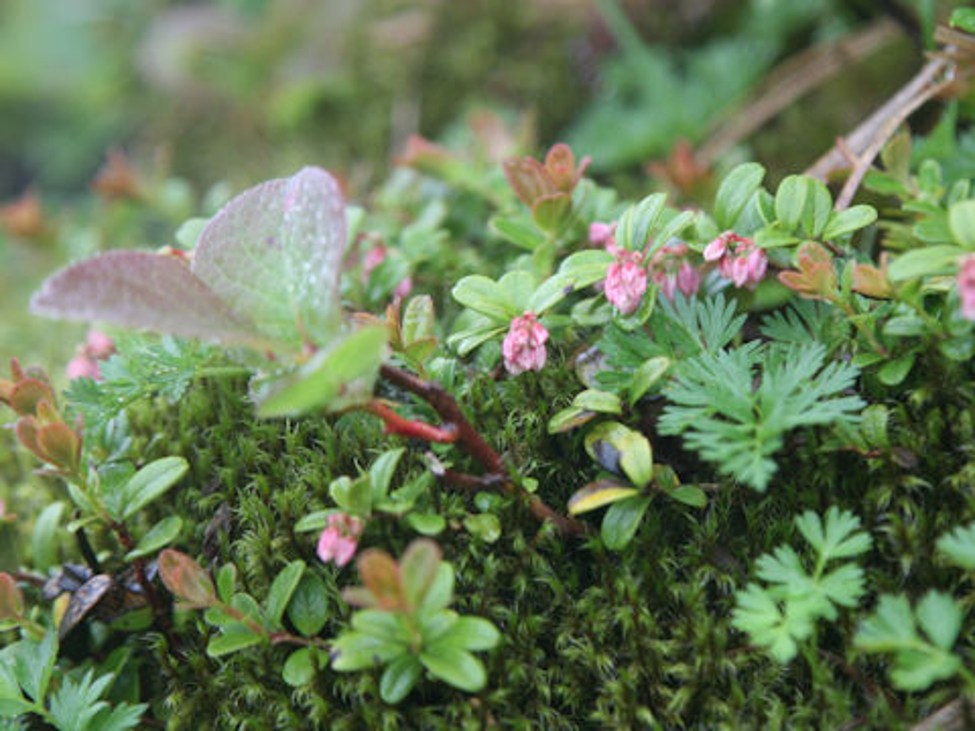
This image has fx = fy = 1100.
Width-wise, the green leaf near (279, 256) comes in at 0.018 metres.
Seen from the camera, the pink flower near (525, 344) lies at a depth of 0.144 metres.
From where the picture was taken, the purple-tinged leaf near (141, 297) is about 0.125 metres away.
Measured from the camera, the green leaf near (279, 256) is 0.134 metres away.
